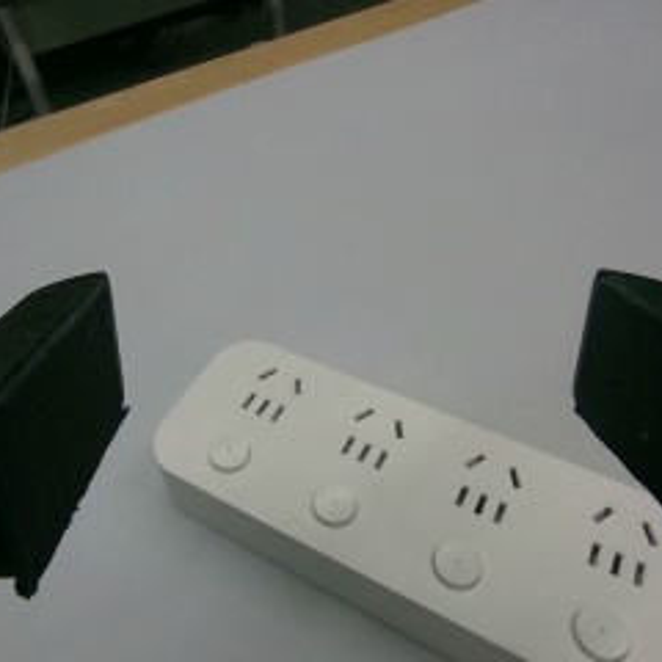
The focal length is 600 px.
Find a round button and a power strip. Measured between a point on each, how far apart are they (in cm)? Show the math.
Round button: at (599, 627), depth ≈ 16.9 cm
Power strip: at (503, 553), depth ≈ 18.6 cm
Gap across the image ≈ 2.7 cm
Depth gap = 18.6 - 16.9 = 1.7 cm
Total distance = √(gap across the image² + depth gap²) = √(2.7² + 1.7²) = 3.2 cm
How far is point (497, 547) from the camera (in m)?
0.187
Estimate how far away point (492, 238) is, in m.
0.331
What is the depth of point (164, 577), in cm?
21.6
